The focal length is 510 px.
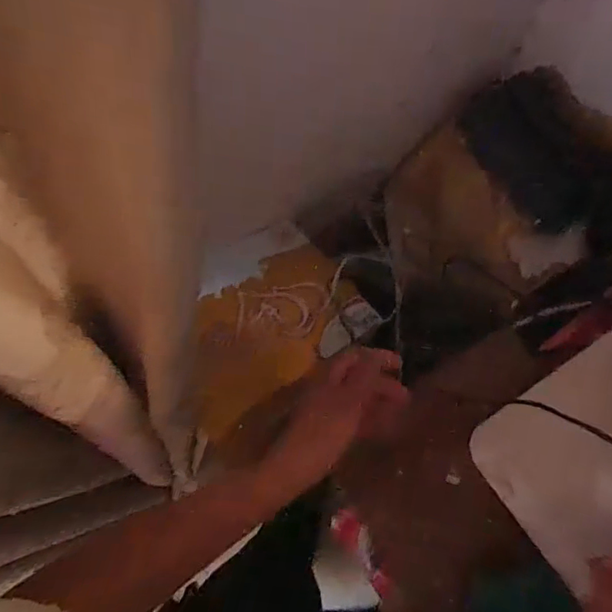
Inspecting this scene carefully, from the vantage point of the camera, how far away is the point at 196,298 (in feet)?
1.962

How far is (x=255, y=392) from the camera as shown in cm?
60.2

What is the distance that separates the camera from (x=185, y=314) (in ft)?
1.929

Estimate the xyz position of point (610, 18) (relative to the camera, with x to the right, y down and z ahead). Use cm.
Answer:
(36.1, -33.8, 58.9)

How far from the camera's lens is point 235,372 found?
0.597 m

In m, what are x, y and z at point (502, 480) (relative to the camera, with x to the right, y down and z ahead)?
(0.234, 0.208, 0.576)

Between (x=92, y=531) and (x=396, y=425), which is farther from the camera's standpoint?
(x=396, y=425)

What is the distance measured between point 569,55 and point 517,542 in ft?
1.965

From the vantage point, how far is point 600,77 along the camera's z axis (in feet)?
2.049

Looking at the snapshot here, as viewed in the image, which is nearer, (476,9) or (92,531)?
(92,531)

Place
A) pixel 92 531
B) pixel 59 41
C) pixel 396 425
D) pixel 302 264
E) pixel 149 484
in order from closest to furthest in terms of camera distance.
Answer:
1. pixel 59 41
2. pixel 92 531
3. pixel 149 484
4. pixel 396 425
5. pixel 302 264

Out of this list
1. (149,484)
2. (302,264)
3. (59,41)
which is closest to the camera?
(59,41)

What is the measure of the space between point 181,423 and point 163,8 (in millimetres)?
409

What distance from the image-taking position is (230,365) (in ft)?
1.952

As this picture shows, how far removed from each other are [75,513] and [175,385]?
15.4cm

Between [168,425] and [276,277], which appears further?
[276,277]

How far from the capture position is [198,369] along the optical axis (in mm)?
579

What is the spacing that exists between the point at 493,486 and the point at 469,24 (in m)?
0.578

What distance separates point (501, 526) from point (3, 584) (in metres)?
0.503

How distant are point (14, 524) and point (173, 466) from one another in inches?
6.20

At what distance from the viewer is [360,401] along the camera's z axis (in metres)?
0.626

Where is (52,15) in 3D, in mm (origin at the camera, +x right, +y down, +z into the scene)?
(-172, -198, 375)

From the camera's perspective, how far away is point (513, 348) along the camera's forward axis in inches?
24.29
